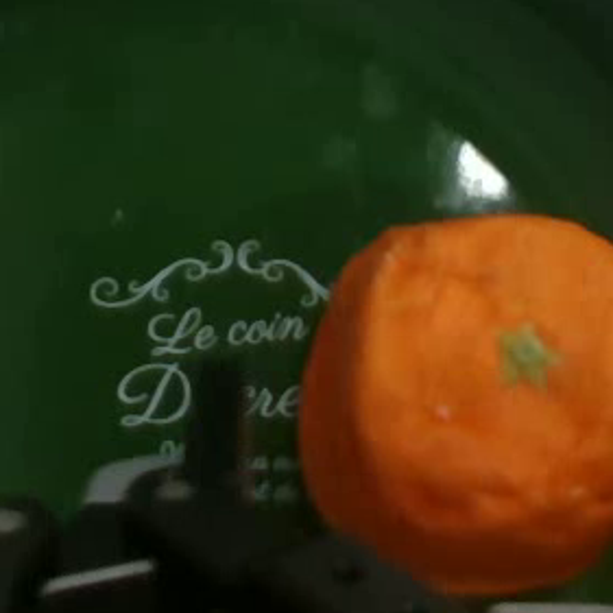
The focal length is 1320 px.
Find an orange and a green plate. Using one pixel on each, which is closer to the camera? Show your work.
Orange: at (487, 391), depth: about 19.4 cm
Green plate: at (49, 75), depth: about 26.1 cm
Comparison: 19.4 < 26.1
Closer: orange
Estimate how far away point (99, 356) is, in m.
0.245
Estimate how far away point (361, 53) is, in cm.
26.4
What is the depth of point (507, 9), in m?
0.259
